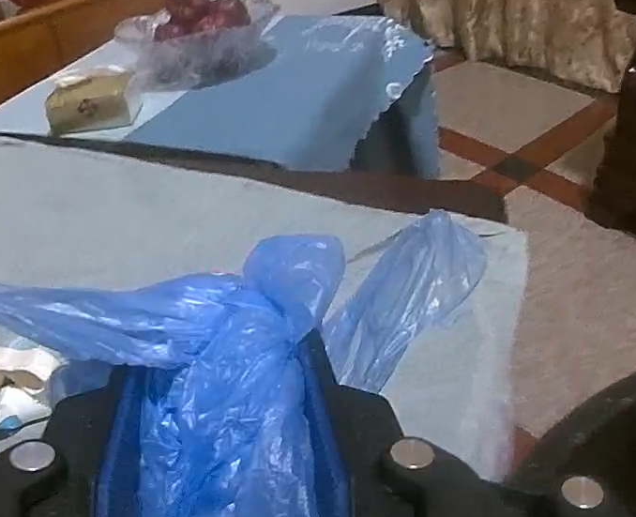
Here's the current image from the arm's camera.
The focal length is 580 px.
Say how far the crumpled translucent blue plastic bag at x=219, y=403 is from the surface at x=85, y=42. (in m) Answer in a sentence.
As the crow flies, the crumpled translucent blue plastic bag at x=219, y=403 to the surface at x=85, y=42 is 1.513 m.
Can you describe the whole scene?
A gripper with dark jaws is at the bottom of the view, with a crumpled, translucent blue plastic bag between them, above a pale covered surface. Behind it is a table with a blue and white cover, holding a clear container of dark red round items and a small yellowish package. A patterned tile floor and a beige curtain-like fabric are visible in the background.
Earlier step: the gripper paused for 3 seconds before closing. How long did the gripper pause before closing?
It paused for 3 seconds.
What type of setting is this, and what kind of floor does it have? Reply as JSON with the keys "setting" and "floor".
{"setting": "indoor room", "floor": "speckled tiles with reddish-brown bands"}
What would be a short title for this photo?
Gripper with a blue plastic bag
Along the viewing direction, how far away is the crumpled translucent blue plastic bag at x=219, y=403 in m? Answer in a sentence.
The camera is separated from the crumpled translucent blue plastic bag at x=219, y=403 by 0.114 m.
